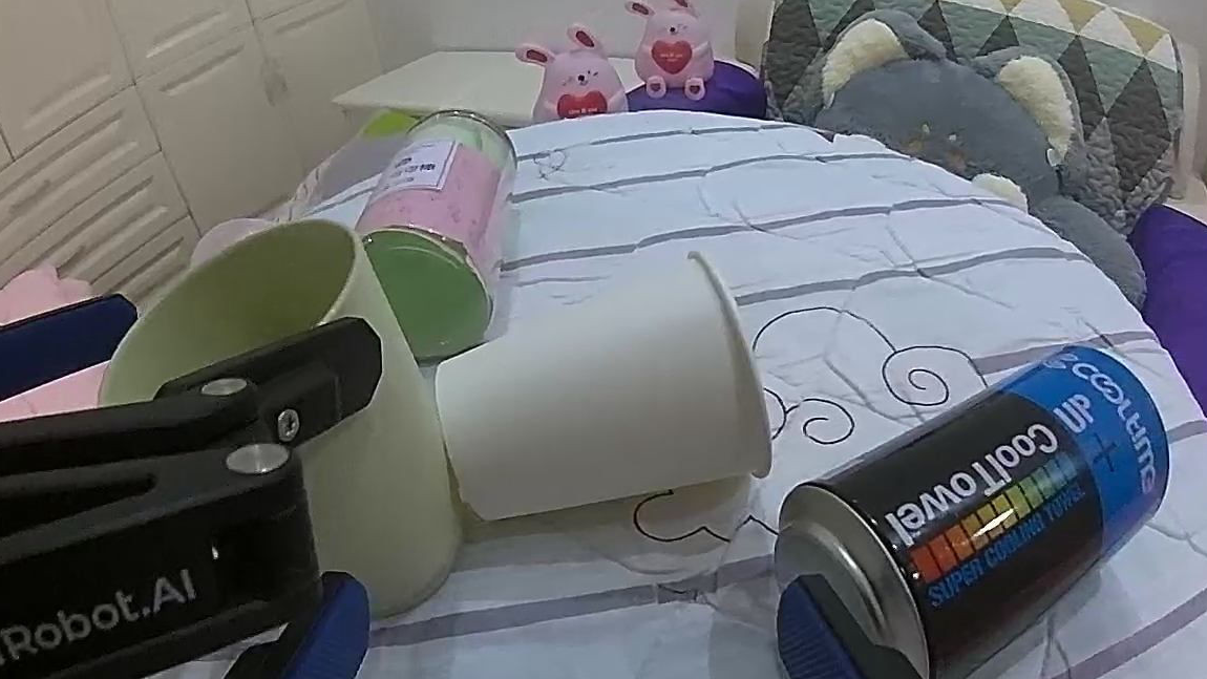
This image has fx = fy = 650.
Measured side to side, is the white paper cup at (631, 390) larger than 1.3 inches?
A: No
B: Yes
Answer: B
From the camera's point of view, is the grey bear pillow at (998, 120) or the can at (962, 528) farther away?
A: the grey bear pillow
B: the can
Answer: A
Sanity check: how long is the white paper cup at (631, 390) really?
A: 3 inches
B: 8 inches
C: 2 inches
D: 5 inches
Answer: A
